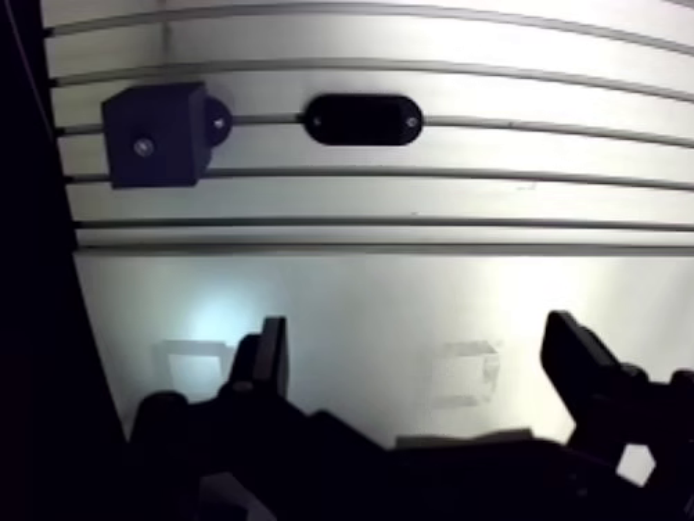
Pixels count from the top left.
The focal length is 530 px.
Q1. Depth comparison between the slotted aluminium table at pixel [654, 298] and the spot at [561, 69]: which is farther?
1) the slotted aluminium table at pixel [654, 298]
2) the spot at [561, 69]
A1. 1

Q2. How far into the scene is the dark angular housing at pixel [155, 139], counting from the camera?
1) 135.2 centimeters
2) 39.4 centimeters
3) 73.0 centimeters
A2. 2

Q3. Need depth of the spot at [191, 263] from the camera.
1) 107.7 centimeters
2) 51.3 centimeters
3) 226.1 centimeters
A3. 2

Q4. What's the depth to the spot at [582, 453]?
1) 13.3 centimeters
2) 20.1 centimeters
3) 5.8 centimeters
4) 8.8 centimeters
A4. 4

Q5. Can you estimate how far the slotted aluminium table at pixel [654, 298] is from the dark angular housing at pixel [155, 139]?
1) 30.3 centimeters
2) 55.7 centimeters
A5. 2

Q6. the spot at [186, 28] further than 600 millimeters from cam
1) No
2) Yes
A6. 1

